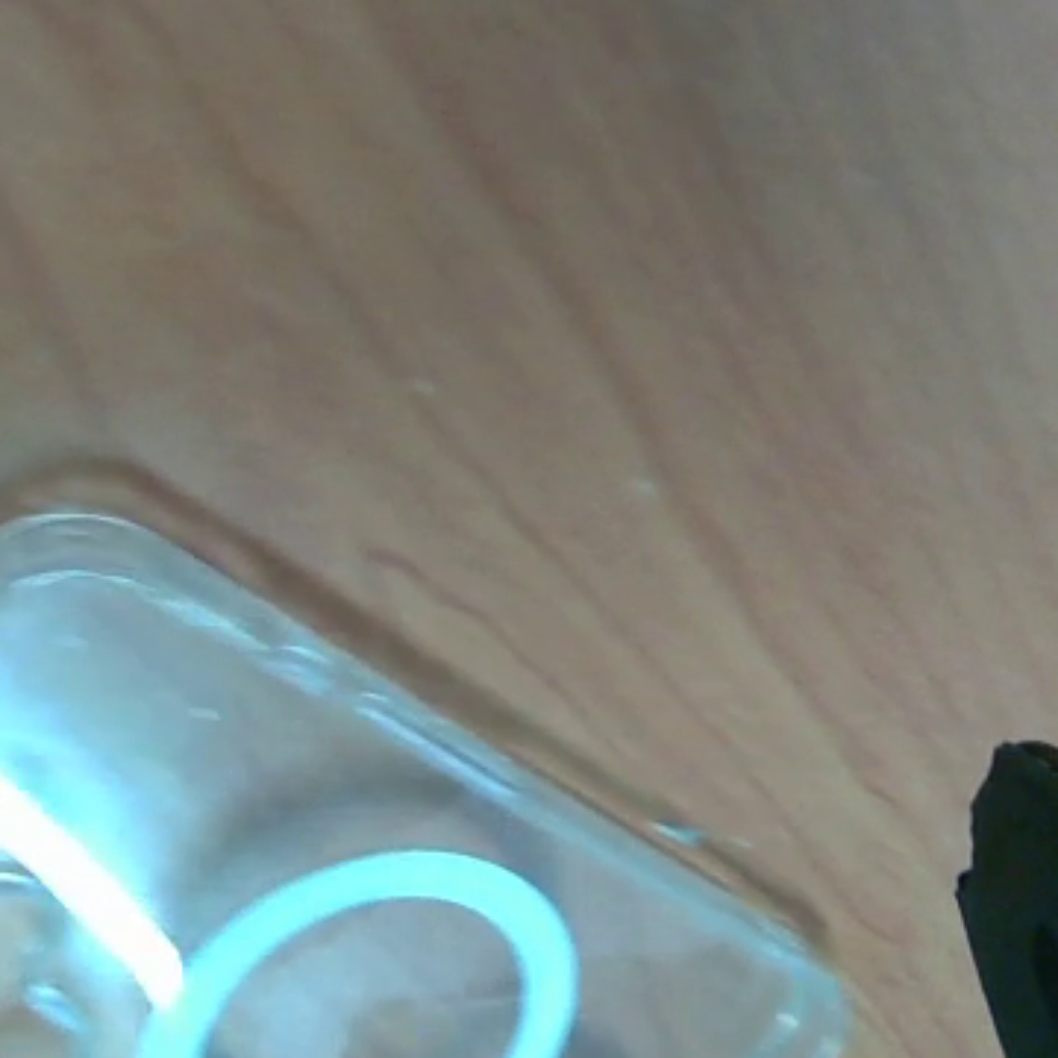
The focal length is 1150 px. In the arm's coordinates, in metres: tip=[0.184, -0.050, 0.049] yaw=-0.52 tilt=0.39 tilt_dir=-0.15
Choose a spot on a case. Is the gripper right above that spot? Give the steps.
Case: pixel (360, 862)
Spot straight below the gripper: (294, 597)
Offset right in the picture ≈ 0.008 m
Offset up in the picture ≈ -0.039 m
Picture right, in the arm's axes = (cos(yaw), sin(yaw)) = (cos(-0.52), sin(-0.52)) = (0.868, -0.497)
Picture up, in the arm's axes = (-sin(yaw), cos(yaw)) = (0.497, 0.868)
Move = offset right × picture right + offset up × picture up = 0.008 × (0.868, -0.497) + (-0.039) × (0.497, 0.868) = (-0.012, -0.038) m
New position = tip + move = (0.184, -0.050) + (-0.012, -0.038) = (0.172, -0.088) m
Length of the move = √((-0.012)² + (-0.038)²) = 0.040 m
Lined up (within 0.02 m)? 0.040 ≥ 0.02, so no
